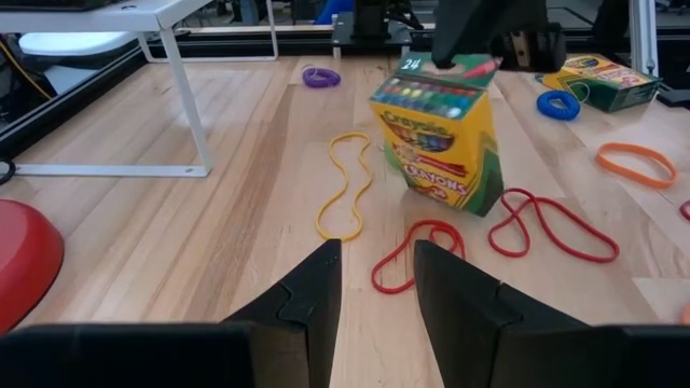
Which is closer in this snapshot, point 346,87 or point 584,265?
point 584,265

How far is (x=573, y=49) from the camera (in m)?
0.546

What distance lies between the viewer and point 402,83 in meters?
0.232

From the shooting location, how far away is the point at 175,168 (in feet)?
1.065

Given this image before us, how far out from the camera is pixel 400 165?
0.275m

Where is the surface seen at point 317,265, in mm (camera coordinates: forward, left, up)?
(86, 7, -17)

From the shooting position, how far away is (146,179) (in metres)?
0.318

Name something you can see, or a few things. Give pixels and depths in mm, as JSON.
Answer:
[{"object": "yellow-and-green crayon box", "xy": [438, 128], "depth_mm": 215}]

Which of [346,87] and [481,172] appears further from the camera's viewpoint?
[346,87]

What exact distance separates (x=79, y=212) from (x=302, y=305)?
30.5cm

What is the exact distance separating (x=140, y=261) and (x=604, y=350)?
0.891 ft

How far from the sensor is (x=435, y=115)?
208mm

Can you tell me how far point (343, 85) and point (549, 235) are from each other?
321 millimetres

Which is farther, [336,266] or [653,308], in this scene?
[653,308]

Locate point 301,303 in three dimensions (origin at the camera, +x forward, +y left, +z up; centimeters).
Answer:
(6.7, 0.9, -2.0)

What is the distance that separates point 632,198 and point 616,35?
1.288ft

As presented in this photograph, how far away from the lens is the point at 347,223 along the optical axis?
26.6 cm

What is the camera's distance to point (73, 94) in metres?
0.429
